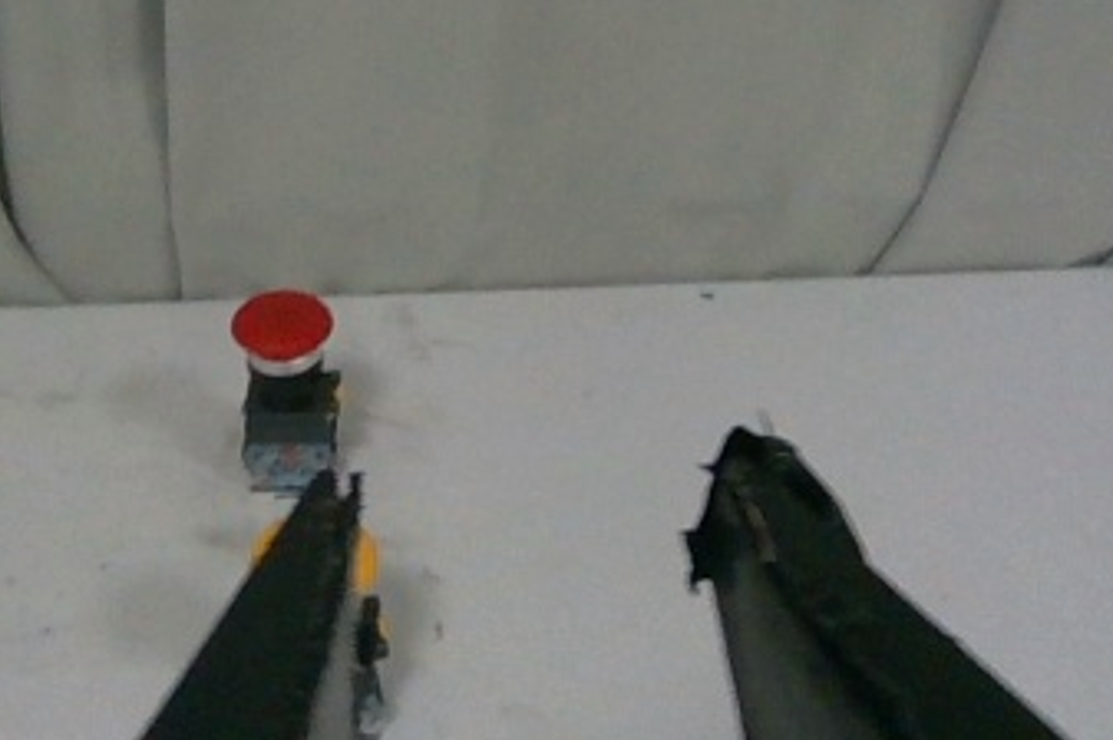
Quick one: depth of the red-capped button (cm)? Just the number.
Answer:
47.9
need width of the red-capped button
(in cm) Just the number.
Answer:
3.6
